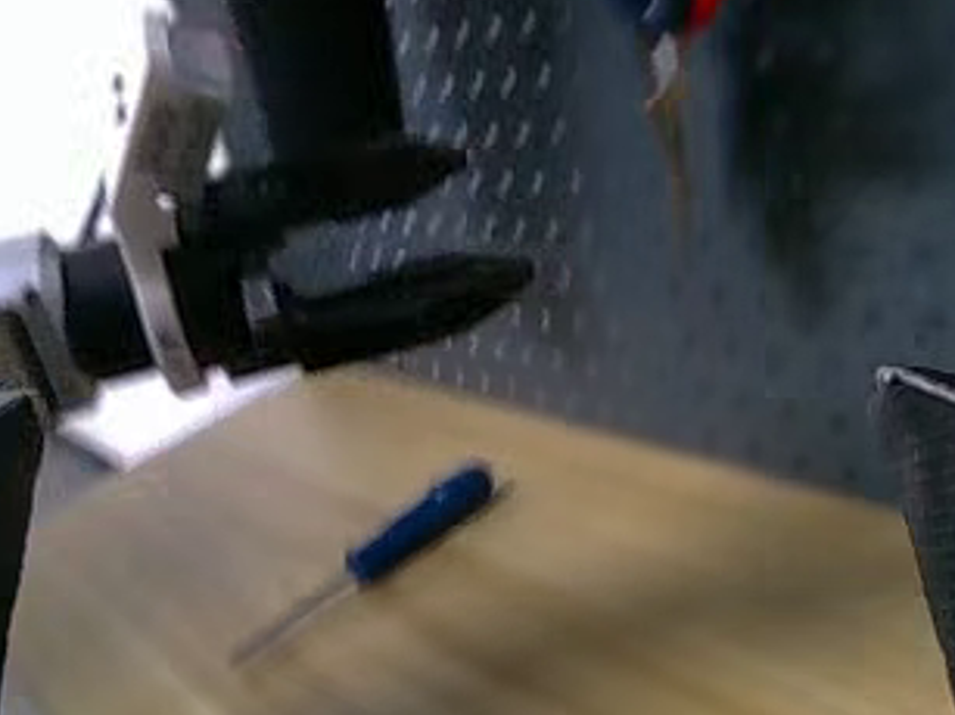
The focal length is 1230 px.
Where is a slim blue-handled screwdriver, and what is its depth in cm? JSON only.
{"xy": [468, 489], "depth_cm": 58.4}
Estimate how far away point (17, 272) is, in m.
0.379
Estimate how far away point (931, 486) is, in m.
0.095
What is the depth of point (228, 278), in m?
0.380
